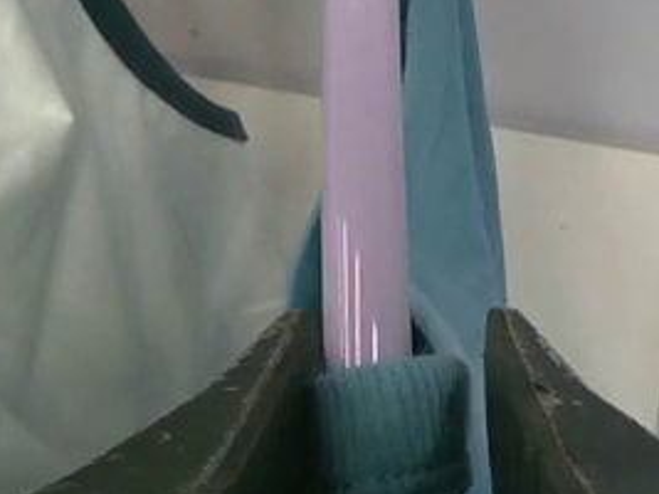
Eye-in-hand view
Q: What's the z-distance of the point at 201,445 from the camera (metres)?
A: 0.095 m
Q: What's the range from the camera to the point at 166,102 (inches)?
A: 16.6 in
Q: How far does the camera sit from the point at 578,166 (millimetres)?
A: 686 mm
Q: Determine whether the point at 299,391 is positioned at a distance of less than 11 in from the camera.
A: Yes
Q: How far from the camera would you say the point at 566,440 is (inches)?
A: 3.7 in
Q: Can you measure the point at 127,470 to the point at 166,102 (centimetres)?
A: 34.7 cm
